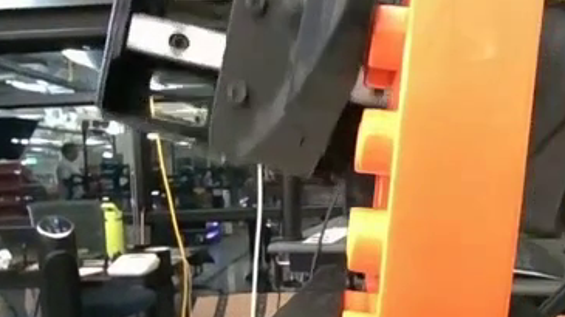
Which one is farther, camera-wise: pixel (22,192) or pixel (81,260)?
a) pixel (81,260) b) pixel (22,192)

b

I need the depth offset of pixel (206,192) relative to pixel (271,248), please.
a) 14.6 ft b) 8.3 ft

b

Camera-to-pixel (420,201) range?
a) 0.3 ft b) 0.6 ft

a

am i right that pixel (58,293) is further from camera than pixel (479,68)
a) No b) Yes

b

